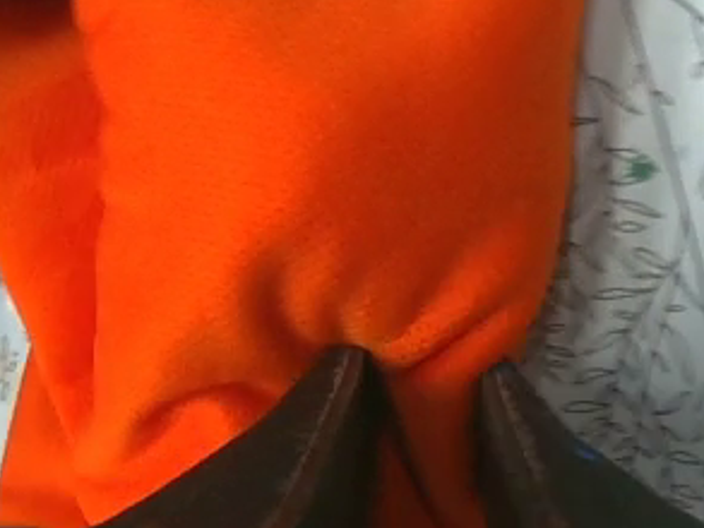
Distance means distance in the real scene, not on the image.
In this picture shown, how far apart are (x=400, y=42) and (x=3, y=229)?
81 mm

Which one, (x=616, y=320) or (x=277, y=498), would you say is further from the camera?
(x=616, y=320)

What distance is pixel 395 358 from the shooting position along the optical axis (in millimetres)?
136

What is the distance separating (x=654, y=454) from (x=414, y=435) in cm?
4.0

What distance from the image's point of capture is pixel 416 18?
0.410ft

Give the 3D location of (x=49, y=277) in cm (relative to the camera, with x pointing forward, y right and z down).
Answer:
(16.4, -5.1, 0.2)

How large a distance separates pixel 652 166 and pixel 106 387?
0.291 ft

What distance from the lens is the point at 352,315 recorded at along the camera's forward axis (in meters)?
0.134

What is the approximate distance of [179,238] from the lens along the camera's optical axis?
0.132 meters

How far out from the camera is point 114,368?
5.58 inches

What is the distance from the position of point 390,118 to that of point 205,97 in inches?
0.98

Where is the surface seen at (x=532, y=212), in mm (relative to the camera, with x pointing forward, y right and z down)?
(137, 26, -8)

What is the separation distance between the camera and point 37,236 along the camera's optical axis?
0.540 feet

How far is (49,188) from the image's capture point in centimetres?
16.4

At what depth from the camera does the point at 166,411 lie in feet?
0.463

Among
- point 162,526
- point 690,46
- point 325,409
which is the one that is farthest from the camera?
point 690,46

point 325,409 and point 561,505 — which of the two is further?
point 325,409

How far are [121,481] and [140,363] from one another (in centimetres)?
2.3

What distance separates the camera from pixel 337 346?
138mm

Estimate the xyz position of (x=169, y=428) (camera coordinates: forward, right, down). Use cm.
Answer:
(14.3, -2.7, 2.4)

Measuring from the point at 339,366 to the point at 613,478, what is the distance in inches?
1.93

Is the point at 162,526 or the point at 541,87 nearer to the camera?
the point at 162,526

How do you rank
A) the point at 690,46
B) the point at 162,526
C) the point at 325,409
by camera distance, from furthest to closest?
the point at 690,46 → the point at 325,409 → the point at 162,526
